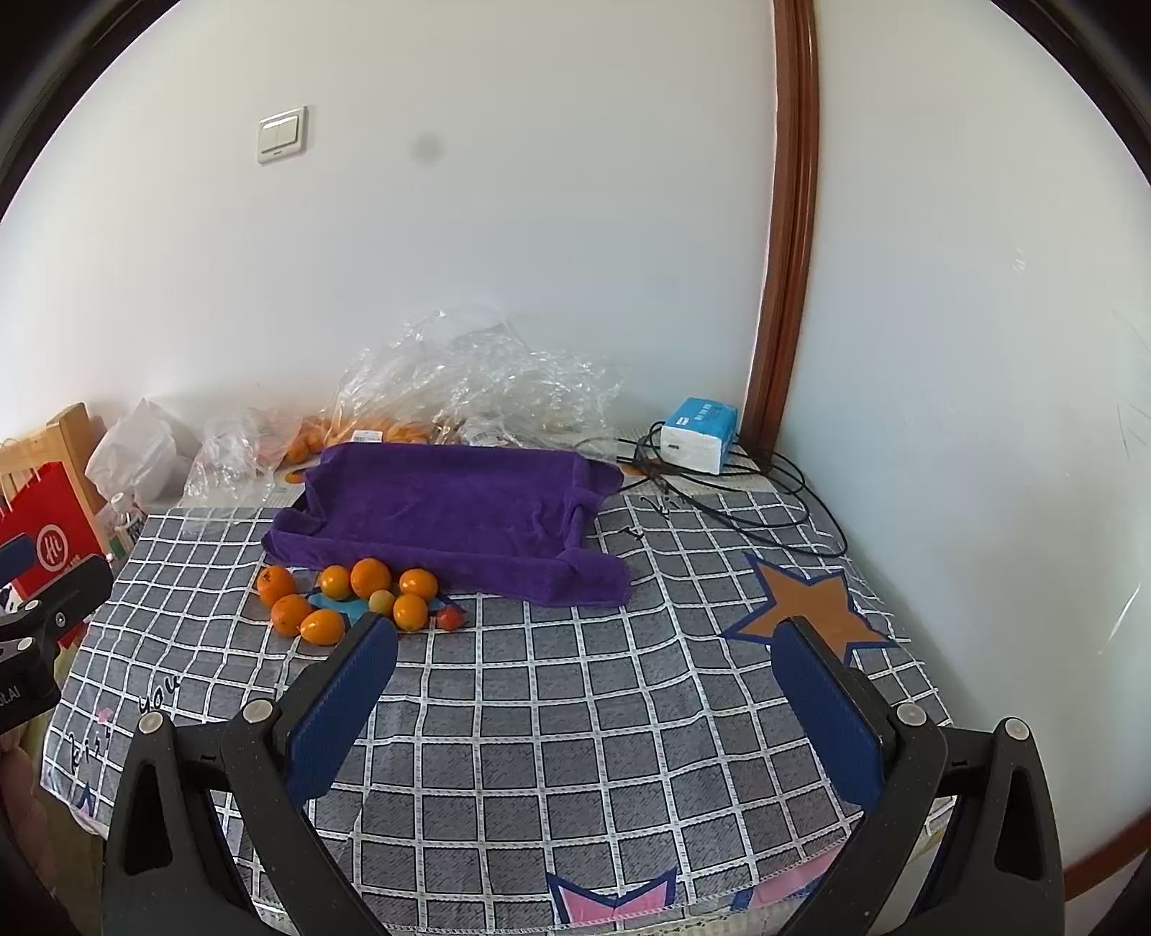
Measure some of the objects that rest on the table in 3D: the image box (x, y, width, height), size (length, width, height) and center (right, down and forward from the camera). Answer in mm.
1. orange fruit: [270, 594, 44, 43], [37, 29, 28], [-254, 132, 322] mm
2. orange fruit: [317, 565, 35, 35], [30, 19, 23], [-226, 110, 365] mm
3. orange fruit: [350, 557, 41, 42], [33, 26, 31], [-188, 105, 369] mm
4. orange fruit: [399, 569, 40, 32], [33, 17, 23], [-140, 108, 375] mm

